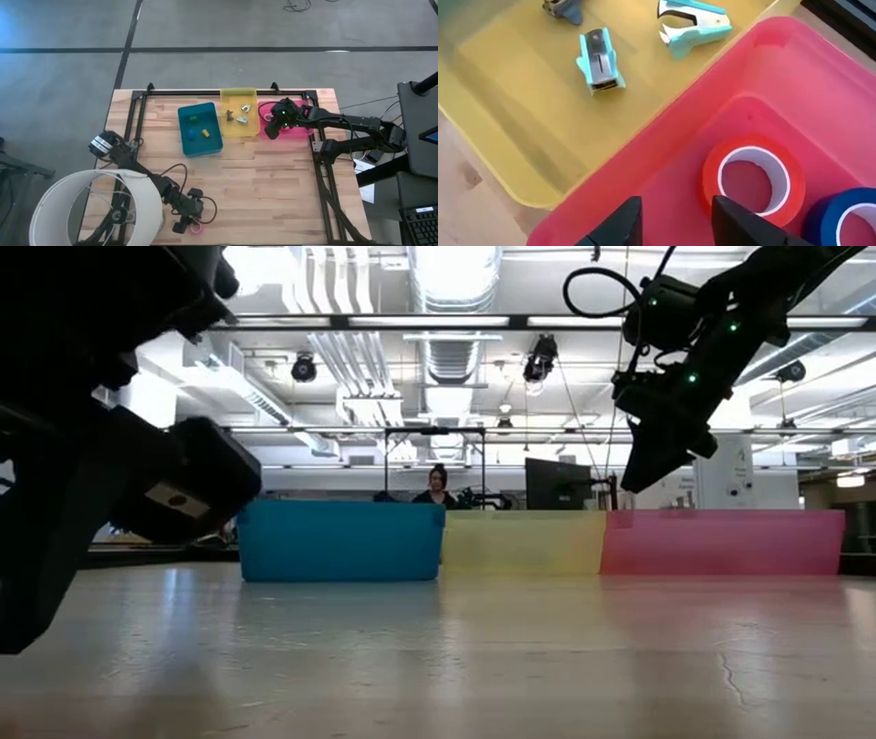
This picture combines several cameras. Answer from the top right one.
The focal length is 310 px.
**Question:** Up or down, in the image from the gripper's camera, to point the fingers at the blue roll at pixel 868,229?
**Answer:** down

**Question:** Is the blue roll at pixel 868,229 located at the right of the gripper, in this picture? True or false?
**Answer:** true

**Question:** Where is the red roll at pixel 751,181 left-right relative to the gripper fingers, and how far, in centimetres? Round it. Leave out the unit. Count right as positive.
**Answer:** +5

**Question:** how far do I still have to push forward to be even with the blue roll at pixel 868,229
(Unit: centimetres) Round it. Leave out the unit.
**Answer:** 8

